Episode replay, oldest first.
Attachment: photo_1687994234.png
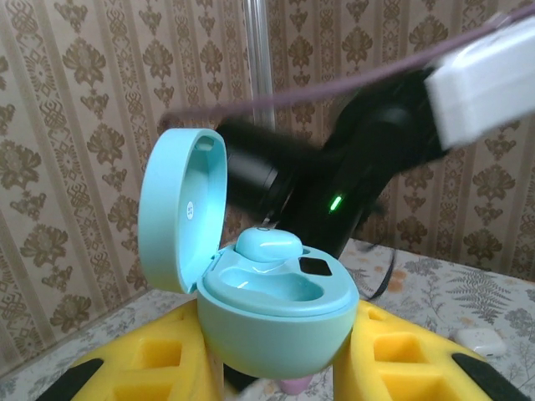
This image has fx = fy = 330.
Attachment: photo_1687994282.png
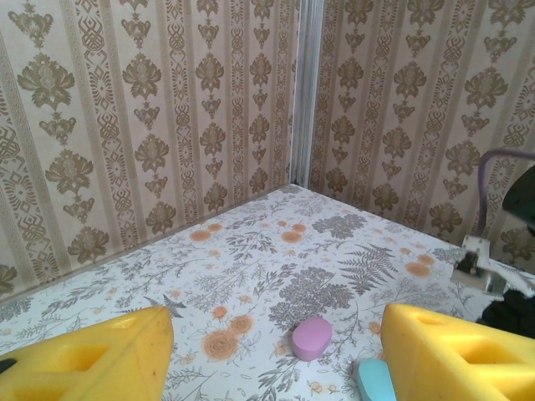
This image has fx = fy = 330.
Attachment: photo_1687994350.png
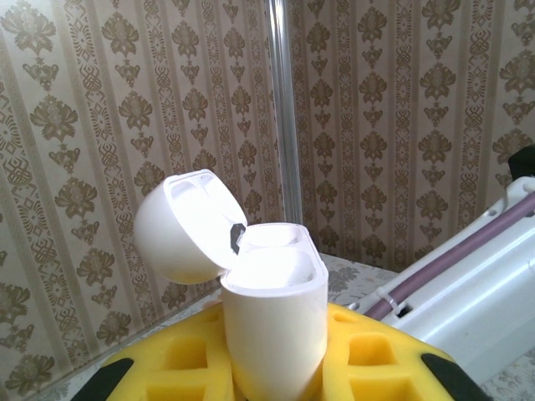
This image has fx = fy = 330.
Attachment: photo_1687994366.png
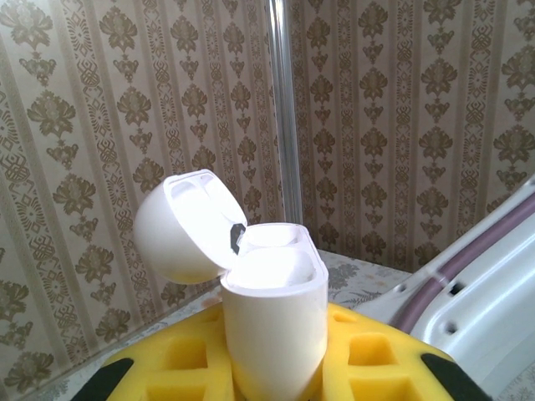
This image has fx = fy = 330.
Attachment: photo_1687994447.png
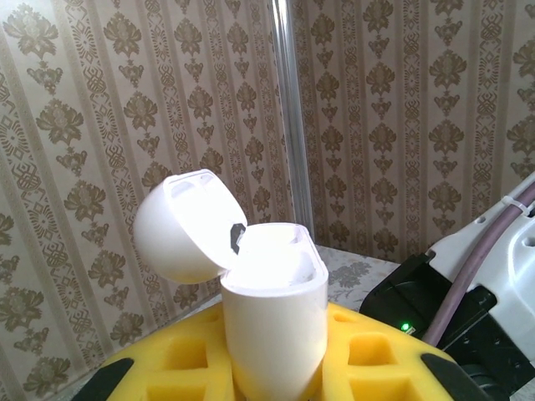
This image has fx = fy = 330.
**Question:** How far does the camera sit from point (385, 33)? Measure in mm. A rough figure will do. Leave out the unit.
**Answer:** 704

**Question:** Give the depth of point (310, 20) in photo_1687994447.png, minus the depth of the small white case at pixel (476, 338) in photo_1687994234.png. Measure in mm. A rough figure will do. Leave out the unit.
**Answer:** 360

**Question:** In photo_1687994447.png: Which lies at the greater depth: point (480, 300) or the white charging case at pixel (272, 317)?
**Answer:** point (480, 300)

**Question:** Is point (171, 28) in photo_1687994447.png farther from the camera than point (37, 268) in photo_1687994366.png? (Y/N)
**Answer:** Y

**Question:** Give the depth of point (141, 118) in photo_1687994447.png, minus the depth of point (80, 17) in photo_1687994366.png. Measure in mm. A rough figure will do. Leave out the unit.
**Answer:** 91

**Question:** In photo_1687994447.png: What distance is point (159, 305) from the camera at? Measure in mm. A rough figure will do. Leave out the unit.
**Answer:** 699

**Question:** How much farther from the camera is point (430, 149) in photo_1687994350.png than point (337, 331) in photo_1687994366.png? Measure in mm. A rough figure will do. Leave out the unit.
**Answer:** 640

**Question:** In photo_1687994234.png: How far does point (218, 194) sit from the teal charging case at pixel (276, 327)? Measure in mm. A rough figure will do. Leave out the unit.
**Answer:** 55

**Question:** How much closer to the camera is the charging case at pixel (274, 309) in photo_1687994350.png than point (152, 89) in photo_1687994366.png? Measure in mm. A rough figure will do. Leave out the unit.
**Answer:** 589

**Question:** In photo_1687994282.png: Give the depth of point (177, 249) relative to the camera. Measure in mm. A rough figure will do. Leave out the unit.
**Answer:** 603

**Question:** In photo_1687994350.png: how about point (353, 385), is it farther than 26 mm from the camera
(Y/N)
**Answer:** Y

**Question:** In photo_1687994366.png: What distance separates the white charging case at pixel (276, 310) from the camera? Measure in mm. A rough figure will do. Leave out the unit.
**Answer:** 58

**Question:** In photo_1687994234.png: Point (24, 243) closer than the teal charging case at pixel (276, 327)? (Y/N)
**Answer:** N

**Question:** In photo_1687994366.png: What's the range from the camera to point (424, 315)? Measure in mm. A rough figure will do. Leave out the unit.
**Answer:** 150

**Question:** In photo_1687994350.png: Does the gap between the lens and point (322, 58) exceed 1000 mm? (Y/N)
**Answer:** N

